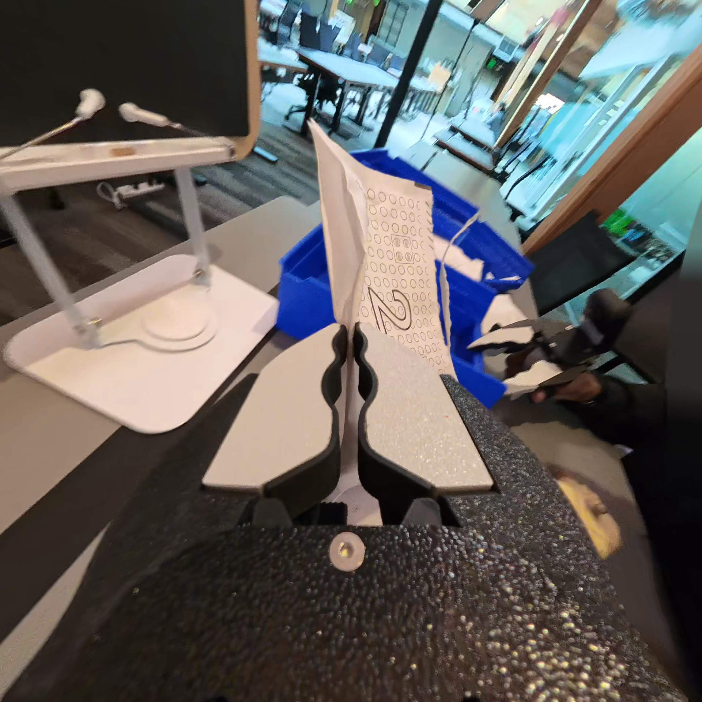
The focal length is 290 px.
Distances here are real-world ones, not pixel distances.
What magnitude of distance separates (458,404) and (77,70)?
294mm

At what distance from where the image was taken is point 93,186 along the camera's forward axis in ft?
5.524

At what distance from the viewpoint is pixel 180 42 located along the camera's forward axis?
22.8 centimetres

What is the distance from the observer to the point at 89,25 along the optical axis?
18.1 centimetres

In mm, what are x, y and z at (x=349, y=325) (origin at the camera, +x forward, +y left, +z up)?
(130, 1, 11)

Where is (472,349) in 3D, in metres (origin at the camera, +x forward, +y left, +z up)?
(0.433, -0.179, 0.002)

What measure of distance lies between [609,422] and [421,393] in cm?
56.5

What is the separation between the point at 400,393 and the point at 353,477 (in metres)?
0.116

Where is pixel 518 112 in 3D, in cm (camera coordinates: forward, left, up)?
(452.5, -257.0, 366.6)

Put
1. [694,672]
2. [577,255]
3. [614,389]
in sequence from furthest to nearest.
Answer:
[577,255]
[614,389]
[694,672]

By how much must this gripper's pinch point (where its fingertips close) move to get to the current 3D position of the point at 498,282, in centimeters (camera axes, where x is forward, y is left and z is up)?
(70.0, -42.2, 18.7)

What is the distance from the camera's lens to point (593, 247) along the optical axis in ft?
3.120

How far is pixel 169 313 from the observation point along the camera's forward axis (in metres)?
0.327

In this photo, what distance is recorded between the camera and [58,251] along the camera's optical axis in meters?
1.319

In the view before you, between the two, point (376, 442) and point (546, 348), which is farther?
point (546, 348)

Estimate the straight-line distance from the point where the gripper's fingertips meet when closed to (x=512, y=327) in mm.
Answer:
375

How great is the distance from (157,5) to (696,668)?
75.6cm

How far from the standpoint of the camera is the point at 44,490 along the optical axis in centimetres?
20.7

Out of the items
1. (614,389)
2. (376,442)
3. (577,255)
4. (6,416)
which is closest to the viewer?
(376,442)

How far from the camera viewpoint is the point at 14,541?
187 millimetres

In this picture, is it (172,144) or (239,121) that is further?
(239,121)

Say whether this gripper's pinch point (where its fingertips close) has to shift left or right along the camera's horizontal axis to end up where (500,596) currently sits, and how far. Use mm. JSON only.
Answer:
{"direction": "right", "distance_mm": 23}

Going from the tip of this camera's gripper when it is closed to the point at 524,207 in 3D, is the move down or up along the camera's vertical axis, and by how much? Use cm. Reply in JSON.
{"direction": "up", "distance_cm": 234.3}

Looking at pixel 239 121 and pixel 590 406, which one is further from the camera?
pixel 590 406

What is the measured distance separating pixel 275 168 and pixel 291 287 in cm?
303.2

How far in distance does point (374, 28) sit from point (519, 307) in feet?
21.635

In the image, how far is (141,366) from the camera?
11.17 inches
